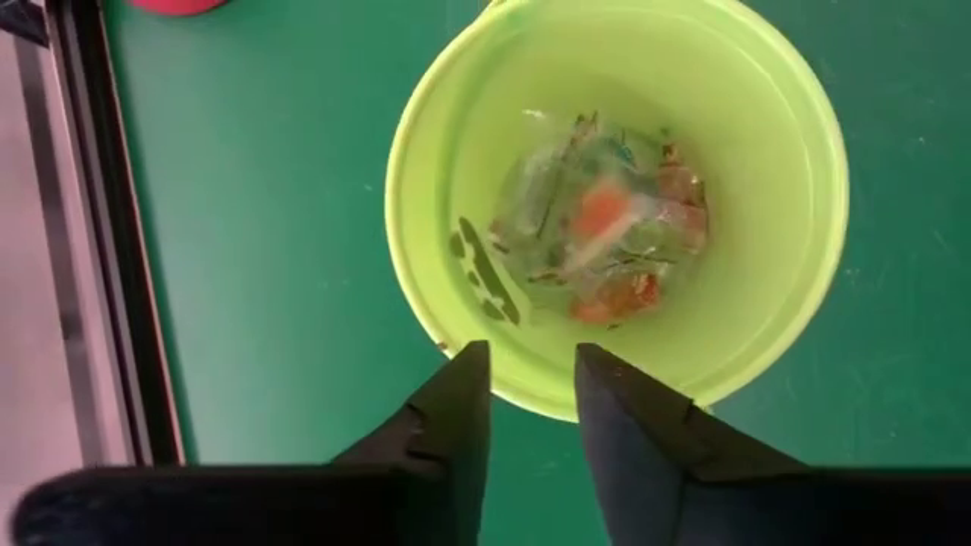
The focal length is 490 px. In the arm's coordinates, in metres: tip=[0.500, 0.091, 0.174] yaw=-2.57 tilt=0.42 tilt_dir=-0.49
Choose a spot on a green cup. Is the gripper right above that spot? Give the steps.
Green cup: at (683, 65)
Where the gripper would land: (571, 318)
Error right in the picture ≈ 0.046 m
Error up in the picture ≈ 0.099 m
Picture right, in the arm's axes = (cos(yaw), sin(yaw)) = (cos(-2.57), sin(-2.57)) = (-0.841, -0.541)
Picture up, in the arm's axes = (-sin(yaw), cos(yaw)) = (0.541, -0.841)
Move = error right * picture right + error up * picture up = 0.046 * (-0.841, -0.541) + 0.099 * (0.541, -0.841) = (0.015, -0.108) m
Goal = tip + move = (0.500, 0.091) + (0.015, -0.108) = (0.515, -0.017) m
Length of the move = sqrt(0.015^2 + (-0.108)^2) = 0.109 m
Lined up (within 0.02 m)? 0.109 >= 0.02, so no
